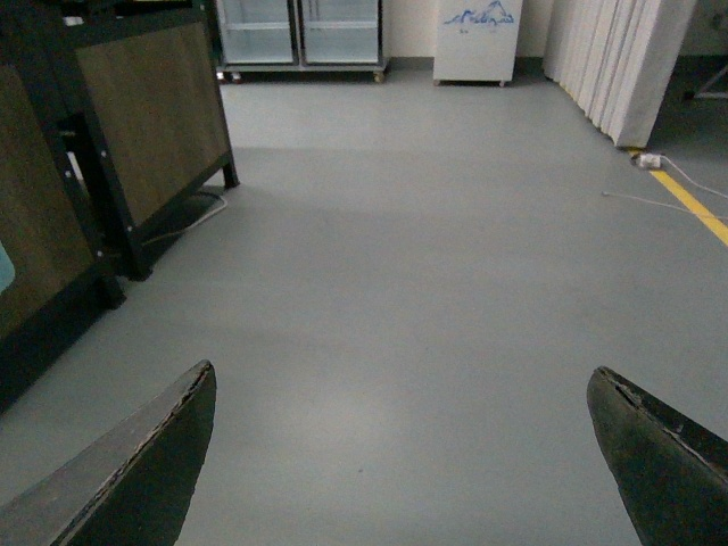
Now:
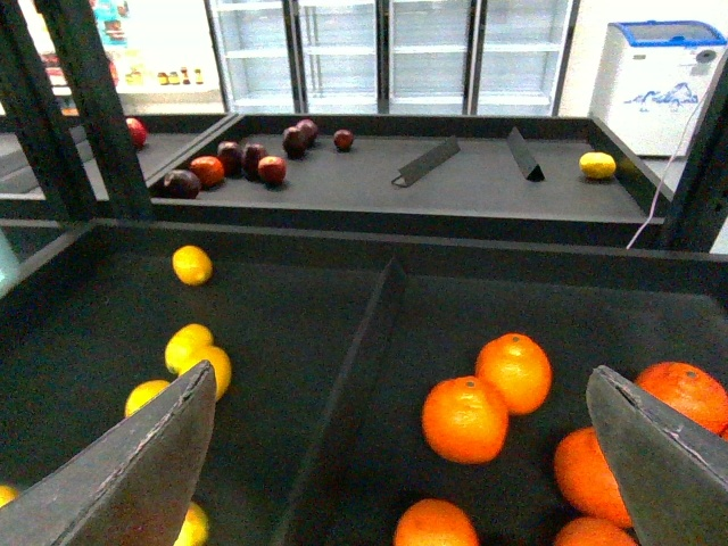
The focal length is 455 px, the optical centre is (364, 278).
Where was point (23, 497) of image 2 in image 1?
on the gripper
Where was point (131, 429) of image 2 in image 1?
on the gripper
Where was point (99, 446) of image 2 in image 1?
on the gripper
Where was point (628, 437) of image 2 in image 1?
on the gripper
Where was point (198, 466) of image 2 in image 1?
on the gripper
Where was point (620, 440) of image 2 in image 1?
on the gripper
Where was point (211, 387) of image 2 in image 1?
on the gripper
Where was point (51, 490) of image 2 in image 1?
on the gripper
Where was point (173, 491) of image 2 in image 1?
on the gripper
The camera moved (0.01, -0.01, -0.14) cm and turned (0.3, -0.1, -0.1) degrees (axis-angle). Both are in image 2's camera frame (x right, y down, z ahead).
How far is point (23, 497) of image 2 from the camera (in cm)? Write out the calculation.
Same point in image 1: it moves with the camera, so can't triangulate
Depth by eye ≈ 6.2 cm
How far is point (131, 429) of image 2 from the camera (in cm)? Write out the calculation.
Same point in image 1: it moves with the camera, so can't triangulate
Depth by eye ≈ 7.6 cm
